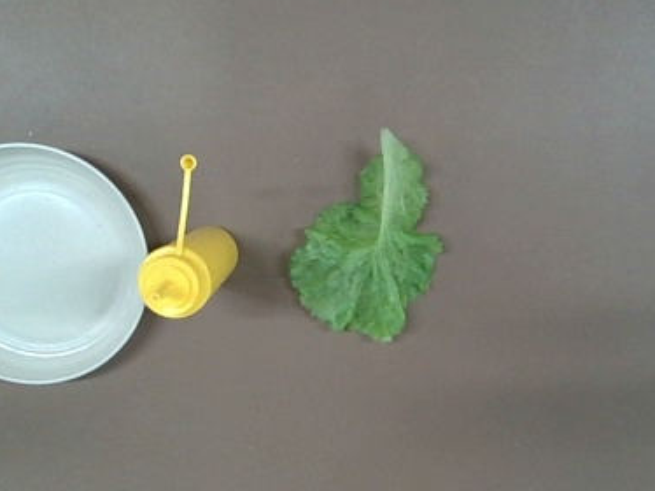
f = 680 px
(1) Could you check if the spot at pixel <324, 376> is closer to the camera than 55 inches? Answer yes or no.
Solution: Yes
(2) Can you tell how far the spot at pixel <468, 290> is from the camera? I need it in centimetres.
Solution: Roughly 57.9 centimetres
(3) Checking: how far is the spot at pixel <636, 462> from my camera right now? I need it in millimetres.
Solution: Roughly 598 millimetres
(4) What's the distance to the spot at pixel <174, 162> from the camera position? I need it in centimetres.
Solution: Roughly 56.5 centimetres
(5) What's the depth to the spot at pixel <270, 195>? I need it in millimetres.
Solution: Roughly 569 millimetres
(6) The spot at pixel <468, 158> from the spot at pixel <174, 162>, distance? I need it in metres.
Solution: Roughly 0.244 metres
